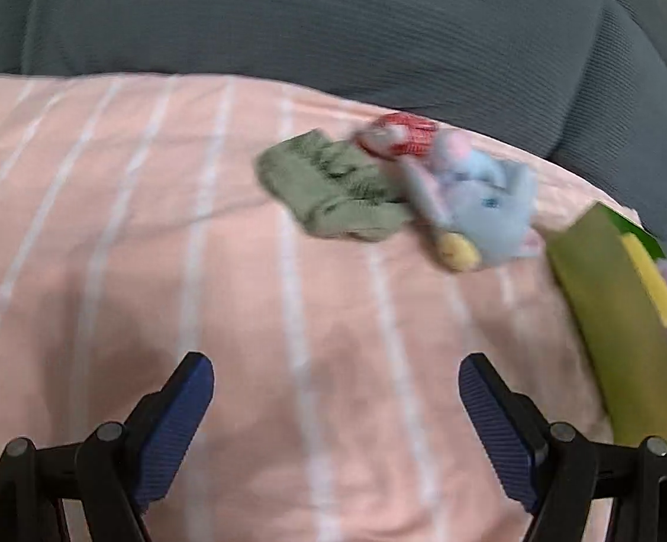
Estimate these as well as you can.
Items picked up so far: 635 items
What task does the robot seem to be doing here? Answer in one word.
Tidying
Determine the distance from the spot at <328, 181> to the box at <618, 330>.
Roughly 24.5 centimetres.
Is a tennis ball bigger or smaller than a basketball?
A tennis ball is smaller than a basketball.
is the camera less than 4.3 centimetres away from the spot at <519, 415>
No.
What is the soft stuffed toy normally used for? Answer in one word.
Playing
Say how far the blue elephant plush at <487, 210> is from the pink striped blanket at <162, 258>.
Roughly 19.6 centimetres.
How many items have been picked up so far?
635 items
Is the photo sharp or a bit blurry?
The photo is a bit blurry, with soft edges on the objects.
